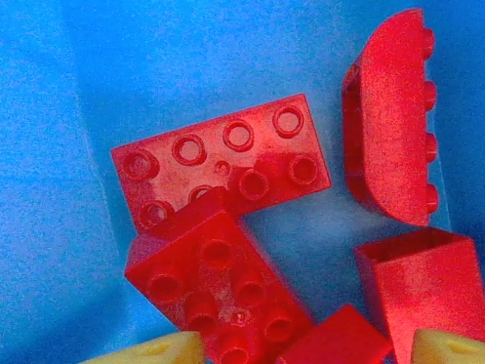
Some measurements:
### If an object at the centre and the red lego near (387, 100) were listed from right to left, would the red lego near (387, 100) be listed after or before the centre object?
1) before 2) after
1) before

### Hooking the red lego near (387, 100) and towing it leftward across the picture would take it which way, toward the centre or away from the centre?
1) toward the centre 2) away from the centre
1) toward the centre

